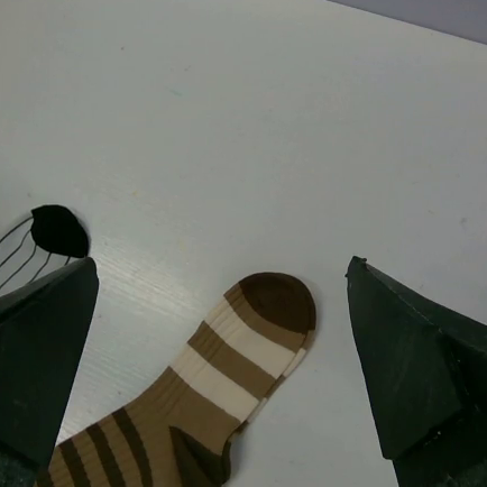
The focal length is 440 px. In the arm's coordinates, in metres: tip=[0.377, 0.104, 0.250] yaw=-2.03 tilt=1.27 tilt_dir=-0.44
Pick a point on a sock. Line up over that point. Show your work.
Sock: at (171, 439)
Going straight down, the gripper lands at: (255, 345)
Offset right in the image ≈ -0.066 m
Offset up in the image ≈ -0.070 m
Image right, in the arm's axes = (cos(yaw), sin(yaw)) = (cos(-2.03), sin(-2.03)) = (-0.443, -0.896)
Image up, in the arm's axes = (-sin(yaw), cos(yaw)) = (0.896, -0.443)
Move = offset right × image right + offset up × image up = -0.066 × (-0.443, -0.896) + (-0.070) × (0.896, -0.443) = (-0.033, 0.090) m
New position = tip + move = (0.377, 0.104) + (-0.033, 0.090) = (0.344, 0.194) m
Distance to move = √((-0.033)² + 0.090²) = 0.096 m
Lined up already (within 0.02 m)? 0.096 ≥ 0.02, so no
